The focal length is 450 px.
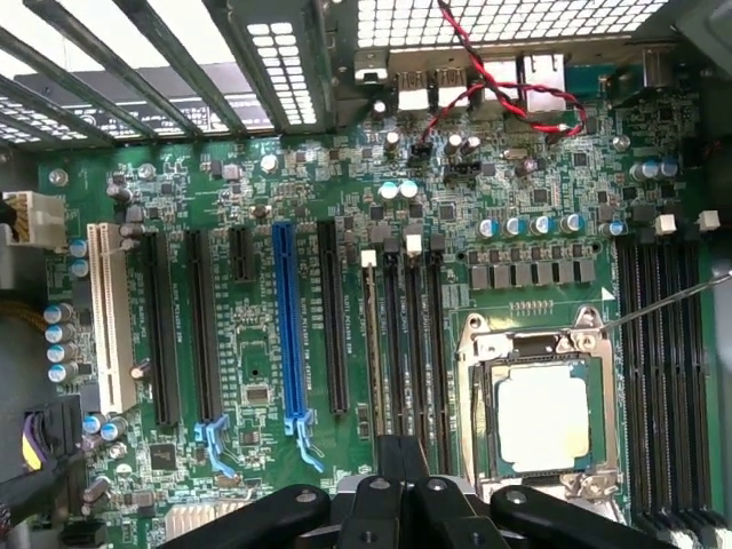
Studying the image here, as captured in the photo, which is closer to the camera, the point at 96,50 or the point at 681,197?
the point at 96,50

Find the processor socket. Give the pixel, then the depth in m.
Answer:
(543, 418), 0.212 m

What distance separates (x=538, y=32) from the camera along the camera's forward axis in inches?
6.91

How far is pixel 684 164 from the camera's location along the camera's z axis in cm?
22.0

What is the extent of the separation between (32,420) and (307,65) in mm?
182

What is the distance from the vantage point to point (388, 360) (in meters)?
0.217

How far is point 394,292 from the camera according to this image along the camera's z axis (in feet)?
0.709

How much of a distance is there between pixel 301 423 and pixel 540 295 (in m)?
0.129

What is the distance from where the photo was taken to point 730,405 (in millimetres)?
217

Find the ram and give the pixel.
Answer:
(368,344)

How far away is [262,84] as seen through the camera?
15.8 centimetres

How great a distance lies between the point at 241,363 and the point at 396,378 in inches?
2.94

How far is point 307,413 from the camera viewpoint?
21.3 centimetres

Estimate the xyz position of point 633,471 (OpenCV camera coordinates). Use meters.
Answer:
(0.131, 0.094, 0.218)

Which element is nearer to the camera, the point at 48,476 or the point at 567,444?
the point at 48,476

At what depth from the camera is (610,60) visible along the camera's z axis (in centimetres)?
20.1

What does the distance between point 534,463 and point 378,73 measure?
7.55 inches

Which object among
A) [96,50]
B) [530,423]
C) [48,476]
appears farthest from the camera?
[530,423]

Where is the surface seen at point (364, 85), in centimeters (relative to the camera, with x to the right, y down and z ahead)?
(0.0, -8.9, 20.5)
